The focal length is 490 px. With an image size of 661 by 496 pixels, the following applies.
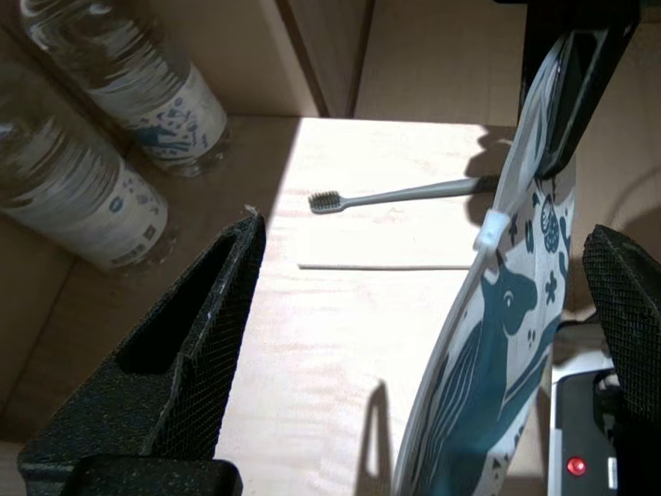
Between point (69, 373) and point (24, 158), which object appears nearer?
point (24, 158)

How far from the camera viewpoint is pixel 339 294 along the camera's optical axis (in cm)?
33.7

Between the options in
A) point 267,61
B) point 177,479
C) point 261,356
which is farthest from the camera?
point 267,61

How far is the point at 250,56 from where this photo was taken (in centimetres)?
36.6

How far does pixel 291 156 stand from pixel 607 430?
63.8 centimetres

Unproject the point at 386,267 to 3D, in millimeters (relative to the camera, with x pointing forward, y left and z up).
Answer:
(334, -39, -13)

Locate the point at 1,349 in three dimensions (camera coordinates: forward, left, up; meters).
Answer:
(0.357, 0.222, -0.069)

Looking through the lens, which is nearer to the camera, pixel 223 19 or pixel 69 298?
pixel 223 19

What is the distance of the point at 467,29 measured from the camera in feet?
4.982

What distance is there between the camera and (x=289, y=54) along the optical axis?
1.170 feet

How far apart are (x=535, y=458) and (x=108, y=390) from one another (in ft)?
0.869

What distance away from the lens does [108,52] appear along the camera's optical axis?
309 millimetres

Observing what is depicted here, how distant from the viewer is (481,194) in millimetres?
343

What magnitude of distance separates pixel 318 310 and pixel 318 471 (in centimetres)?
10.1

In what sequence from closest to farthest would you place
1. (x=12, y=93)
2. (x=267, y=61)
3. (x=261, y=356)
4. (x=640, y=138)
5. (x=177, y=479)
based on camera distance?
(x=177, y=479)
(x=12, y=93)
(x=261, y=356)
(x=267, y=61)
(x=640, y=138)

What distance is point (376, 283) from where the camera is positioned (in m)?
0.333

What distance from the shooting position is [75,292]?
1.288 ft

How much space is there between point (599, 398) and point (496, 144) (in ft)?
1.849

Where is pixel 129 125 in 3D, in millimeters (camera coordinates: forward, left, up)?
(356, 138, 85)

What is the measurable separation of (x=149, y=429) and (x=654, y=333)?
85 millimetres

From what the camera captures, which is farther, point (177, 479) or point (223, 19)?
point (223, 19)

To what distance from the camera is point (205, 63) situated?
382 mm

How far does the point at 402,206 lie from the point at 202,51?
186 millimetres
